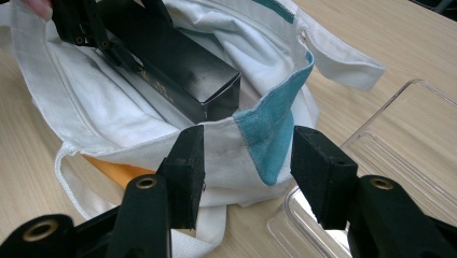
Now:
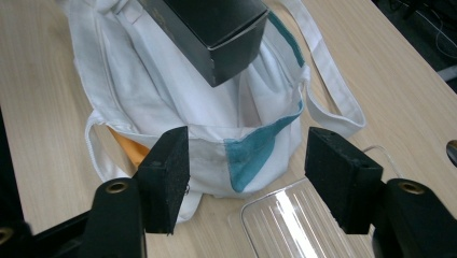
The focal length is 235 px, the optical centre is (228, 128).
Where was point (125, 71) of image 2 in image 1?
[96, 95]
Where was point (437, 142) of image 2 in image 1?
out of view
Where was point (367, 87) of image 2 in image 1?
[363, 41]
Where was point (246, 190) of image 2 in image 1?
[279, 181]
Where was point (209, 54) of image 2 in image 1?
moved
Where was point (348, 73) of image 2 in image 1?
[338, 33]
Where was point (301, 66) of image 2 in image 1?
[291, 21]
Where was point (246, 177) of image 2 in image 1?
[274, 164]
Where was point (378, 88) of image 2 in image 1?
[375, 39]
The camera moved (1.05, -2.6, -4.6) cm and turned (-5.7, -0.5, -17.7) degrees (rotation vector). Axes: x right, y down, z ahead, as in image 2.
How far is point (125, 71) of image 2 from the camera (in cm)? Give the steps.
In image 1: (96, 95)
Lens distortion: small
Corrected for the turn = (96, 95) rotated by (5.7, 0.5, 17.7) degrees = (115, 32)
Shift in y = 32 - 71 = -39 px
Pixels from centre = 32 - 128 = -96 px
Depth = (focal length * move down - pixels from centre * move ahead) / shift = (235 * (-2.6) - (-96) * (-4.6)) / (-39) = (-611 - 441.6) / (-39) = -1052.6 / (-39) = 27.0 cm
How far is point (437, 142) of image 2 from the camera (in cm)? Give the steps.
In image 1: out of view, so can't triangulate
Depth by eye ~ 33.5 cm
